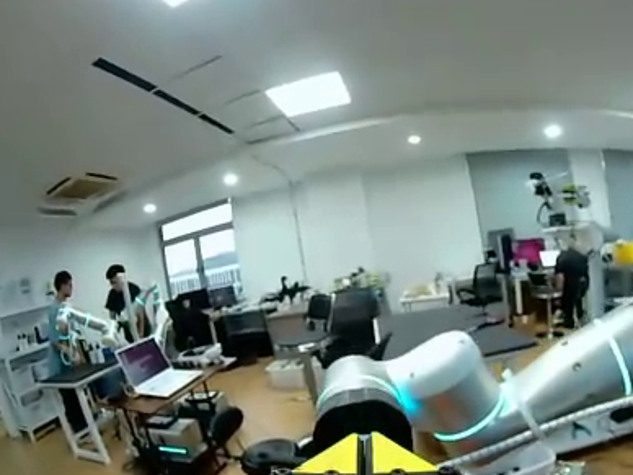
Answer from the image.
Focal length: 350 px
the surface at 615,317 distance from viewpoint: 0.27 meters.
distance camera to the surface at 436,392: 0.32 meters.
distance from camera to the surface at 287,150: 3.87 meters.
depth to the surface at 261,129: 3.40 meters.
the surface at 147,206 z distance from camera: 4.59 meters.
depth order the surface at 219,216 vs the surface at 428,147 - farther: The surface at 219,216.
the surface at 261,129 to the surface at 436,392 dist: 3.40 meters.
